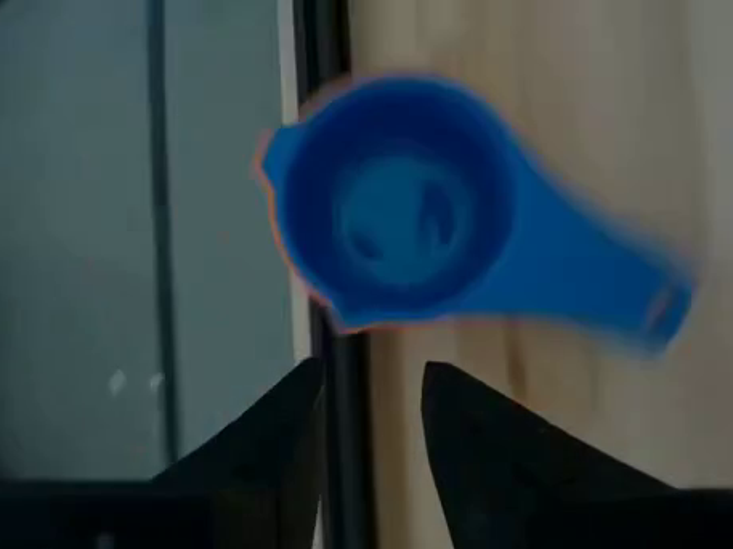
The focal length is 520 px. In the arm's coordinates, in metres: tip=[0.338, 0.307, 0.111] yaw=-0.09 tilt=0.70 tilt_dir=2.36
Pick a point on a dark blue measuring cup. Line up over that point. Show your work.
Dark blue measuring cup: pixel (430, 227)
Going straight down, the gripper lands at: (520, 359)
Offset right in the picture ~ -0.019 m
Offset up in the picture ~ 0.047 m
Picture right, in the arm's axes = (cos(yaw), sin(yaw)) = (cos(-0.09), sin(-0.09)) = (0.996, -0.090)
Picture up, in the arm's axes = (-sin(yaw), cos(yaw)) = (0.090, 0.996)
Move = offset right * picture right + offset up * picture up = -0.019 * (0.996, -0.090) + 0.047 * (0.090, 0.996) = (-0.015, 0.049) m
Target = tip + move = (0.338, 0.307) + (-0.015, 0.049) = (0.323, 0.356) m
Length of the move = sqrt((-0.015)**2 + 0.049**2) = 0.051 m
Lined up to begin with (within 0.02 m)? 0.051 >= 0.02, so no
